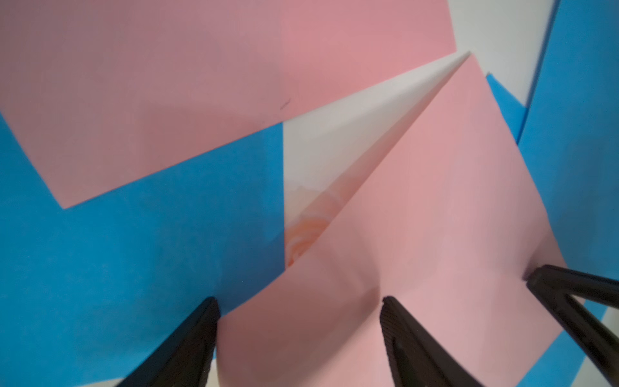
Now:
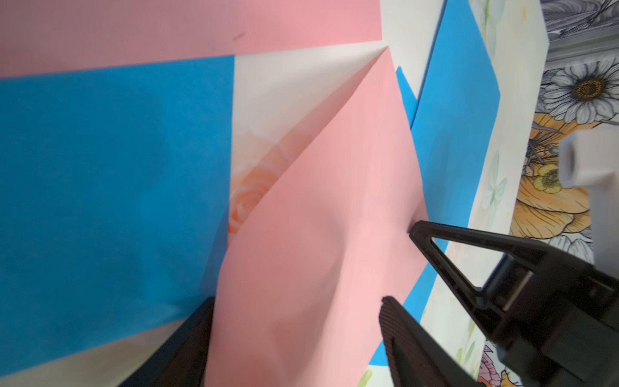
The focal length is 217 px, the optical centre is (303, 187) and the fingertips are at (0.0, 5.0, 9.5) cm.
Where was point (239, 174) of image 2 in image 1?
[292, 226]
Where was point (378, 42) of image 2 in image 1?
[453, 55]
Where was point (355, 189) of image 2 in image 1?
[428, 229]
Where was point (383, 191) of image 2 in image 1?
[472, 229]
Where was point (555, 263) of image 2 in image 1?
out of view
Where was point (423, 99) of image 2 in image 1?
[534, 107]
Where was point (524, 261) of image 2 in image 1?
out of view
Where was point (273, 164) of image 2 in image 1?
[325, 213]
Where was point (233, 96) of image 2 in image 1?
[283, 157]
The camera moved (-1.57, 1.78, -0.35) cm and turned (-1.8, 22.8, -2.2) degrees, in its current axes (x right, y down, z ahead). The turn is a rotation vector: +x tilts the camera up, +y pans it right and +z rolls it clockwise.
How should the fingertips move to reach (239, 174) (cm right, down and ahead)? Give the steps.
Same point in image 1: (292, 226)
Lens distortion: small
Corrected for the turn = (292, 226) rotated by (1.8, -22.8, 2.2) degrees = (197, 220)
Shift in y = 220 - 174 = 46 px
Pixels from centre = 220 - 187 = 33 px
Depth = (focal length × move down - pixels from centre × move ahead) / shift = (217 × 1.78 - 33 × (-0.35)) / 46 = (386.26 - (-11.55)) / 46 = 397.81 / 46 = 8.6 cm
Right of the camera = (x - centre x) × depth / focal length = (239 - 303) × 8.6 / 217 = -2.5 cm
Down from the camera = (y - centre y) × depth / focal length = (174 - 187) × 8.6 / 217 = -0.5 cm
Offset = (right, down, depth) - fingertips = (-2.5, -0.5, 8.6) - (0.0, 5.0, 9.5) = (-2.5, -5.5, -0.9) cm
Would closing now pinch that exact spot? no
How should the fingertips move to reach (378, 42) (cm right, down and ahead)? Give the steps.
Same point in image 1: (453, 55)
Lens distortion: small
Corrected for the turn = (453, 55) rotated by (1.8, -22.8, 2.2) degrees = (354, 72)
Shift in y = 72 - 42 = 30 px
Pixels from centre = 72 - 187 = -115 px
Depth = (focal length × move down - pixels from centre × move ahead) / shift = (217 × 1.78 - (-115) × (-0.35)) / 30 = (386.26 - 40.25) / 30 = 346.01 / 30 = 11.5 cm
Right of the camera ≈ 4.0 cm
Down from the camera ≈ -7.2 cm
Offset = (right, down, depth) - fingertips = (4.0, -7.2, 11.5) - (0.0, 5.0, 9.5) = (4.0, -12.2, 2.0) cm
Would closing now pinch that exact spot? no
